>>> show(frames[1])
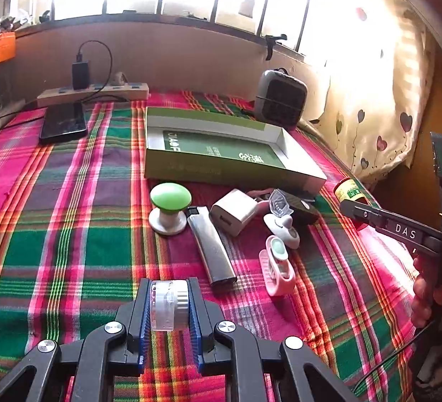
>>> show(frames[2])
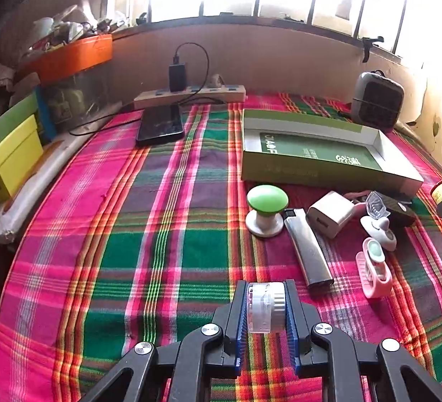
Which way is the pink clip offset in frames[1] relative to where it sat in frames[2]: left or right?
left

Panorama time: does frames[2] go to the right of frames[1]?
no

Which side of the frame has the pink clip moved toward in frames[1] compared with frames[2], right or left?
left

